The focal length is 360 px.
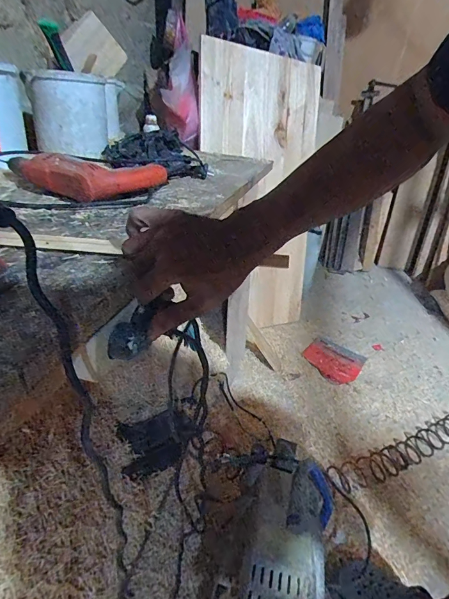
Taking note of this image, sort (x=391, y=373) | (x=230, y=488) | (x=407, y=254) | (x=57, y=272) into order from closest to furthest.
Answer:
(x=57, y=272), (x=230, y=488), (x=391, y=373), (x=407, y=254)

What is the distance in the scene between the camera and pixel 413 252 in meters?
2.51

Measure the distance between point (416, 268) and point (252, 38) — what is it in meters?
1.81

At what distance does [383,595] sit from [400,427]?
0.63 m

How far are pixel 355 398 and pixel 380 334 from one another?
60.0 centimetres

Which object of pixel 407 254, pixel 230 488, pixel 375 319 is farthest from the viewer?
pixel 407 254

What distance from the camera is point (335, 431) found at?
125.7 cm

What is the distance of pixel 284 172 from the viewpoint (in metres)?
1.64

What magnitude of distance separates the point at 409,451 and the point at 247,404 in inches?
21.84

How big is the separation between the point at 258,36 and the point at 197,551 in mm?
1905

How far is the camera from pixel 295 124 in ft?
5.28

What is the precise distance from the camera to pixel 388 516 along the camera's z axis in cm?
100.4

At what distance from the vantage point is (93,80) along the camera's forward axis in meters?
0.84

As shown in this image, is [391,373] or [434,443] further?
[391,373]

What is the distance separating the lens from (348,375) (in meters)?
1.55

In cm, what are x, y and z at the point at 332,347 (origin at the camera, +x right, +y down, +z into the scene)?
(52.5, 23.3, 174.1)

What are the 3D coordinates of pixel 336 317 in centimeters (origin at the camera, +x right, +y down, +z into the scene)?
(63.6, 10.1, 203.4)

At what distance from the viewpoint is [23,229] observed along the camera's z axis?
0.853 ft

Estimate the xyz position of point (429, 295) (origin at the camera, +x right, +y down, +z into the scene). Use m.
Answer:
(1.341, -0.030, 2.330)

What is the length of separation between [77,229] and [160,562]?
748 millimetres

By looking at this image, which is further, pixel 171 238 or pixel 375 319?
pixel 375 319

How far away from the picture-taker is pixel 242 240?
0.35m

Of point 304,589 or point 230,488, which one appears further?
point 230,488
